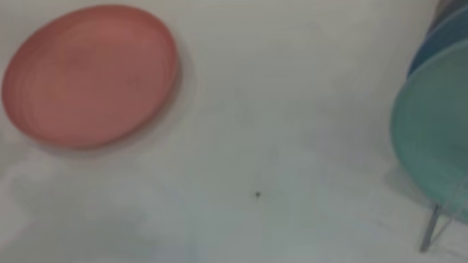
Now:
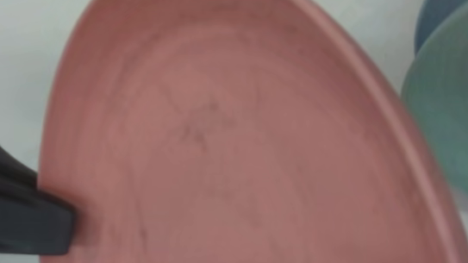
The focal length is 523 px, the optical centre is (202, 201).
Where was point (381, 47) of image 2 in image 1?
[367, 70]
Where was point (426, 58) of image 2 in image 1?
[422, 74]
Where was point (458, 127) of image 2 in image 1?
[421, 131]
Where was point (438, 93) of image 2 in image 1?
[419, 102]
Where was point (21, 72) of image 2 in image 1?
[49, 2]
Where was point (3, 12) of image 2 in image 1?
out of view
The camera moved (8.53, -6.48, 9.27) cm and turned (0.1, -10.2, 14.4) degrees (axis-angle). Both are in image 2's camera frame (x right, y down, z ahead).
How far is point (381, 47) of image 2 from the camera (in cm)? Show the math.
In image 1: (367, 70)
Lens distortion: small
With the camera's turn undone = (367, 70) rotated by (-0.1, 10.2, -14.4) degrees = (434, 10)
Shift in x = 434 - 381 = 53 px
Pixels from centre = 434 - 202 = 232 px
Depth = (focal length * move right - pixels from centre * move ahead) / shift = (523 * 8.53 - 232 * 9.27) / 53 = (4461.19 - 2150.64) / 53 = 2310.55 / 53 = 43.6 cm
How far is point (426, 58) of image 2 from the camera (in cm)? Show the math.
In image 1: (422, 74)
Lens distortion: small
With the camera's turn undone = (422, 74) rotated by (-0.1, 10.2, -14.4) degrees = (497, -4)
Shift in x = 497 - 426 = 71 px
Pixels from centre = 497 - 202 = 295 px
Depth = (focal length * move right - pixels from centre * move ahead) / shift = (523 * 8.53 - 295 * 9.27) / 71 = (4461.19 - 2734.65) / 71 = 1726.54 / 71 = 24.3 cm
